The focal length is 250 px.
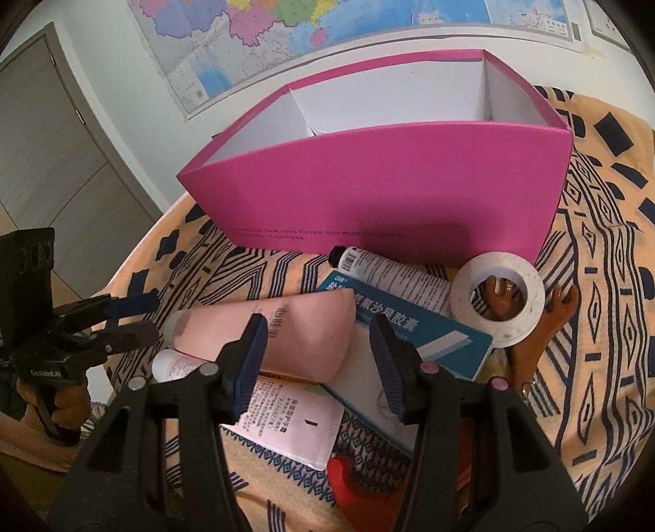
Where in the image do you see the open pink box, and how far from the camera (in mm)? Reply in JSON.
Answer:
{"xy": [389, 192], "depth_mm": 131}

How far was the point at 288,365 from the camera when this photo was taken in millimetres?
119

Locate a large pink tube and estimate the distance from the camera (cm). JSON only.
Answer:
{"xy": [303, 327], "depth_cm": 13.2}

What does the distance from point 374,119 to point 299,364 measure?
33.9 cm

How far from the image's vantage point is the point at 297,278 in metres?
0.21

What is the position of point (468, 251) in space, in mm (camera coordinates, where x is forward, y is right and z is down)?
(140, 96, -3)

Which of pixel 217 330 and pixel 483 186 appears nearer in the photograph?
pixel 483 186

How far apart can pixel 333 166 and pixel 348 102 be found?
0.25 meters

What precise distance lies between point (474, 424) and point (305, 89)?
408mm

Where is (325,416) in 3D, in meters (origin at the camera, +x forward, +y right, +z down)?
(0.119, 0.004, 0.088)

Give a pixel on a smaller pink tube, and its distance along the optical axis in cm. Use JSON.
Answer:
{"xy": [286, 426], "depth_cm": 11.4}

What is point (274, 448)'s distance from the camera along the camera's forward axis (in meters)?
0.10

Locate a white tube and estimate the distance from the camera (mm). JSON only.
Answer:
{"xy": [392, 274], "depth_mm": 156}

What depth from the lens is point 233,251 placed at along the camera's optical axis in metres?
0.27

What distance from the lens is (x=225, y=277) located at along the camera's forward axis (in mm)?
247

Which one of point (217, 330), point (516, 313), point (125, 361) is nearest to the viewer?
point (516, 313)

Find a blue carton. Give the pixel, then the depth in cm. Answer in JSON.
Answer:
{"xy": [417, 327], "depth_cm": 11.6}

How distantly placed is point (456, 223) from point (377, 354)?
0.09m

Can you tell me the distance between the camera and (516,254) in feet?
0.40

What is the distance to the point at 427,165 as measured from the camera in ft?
0.35

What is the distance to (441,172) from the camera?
0.349 ft

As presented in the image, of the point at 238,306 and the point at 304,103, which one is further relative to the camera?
the point at 304,103

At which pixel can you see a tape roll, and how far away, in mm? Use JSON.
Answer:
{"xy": [497, 303], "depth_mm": 119}
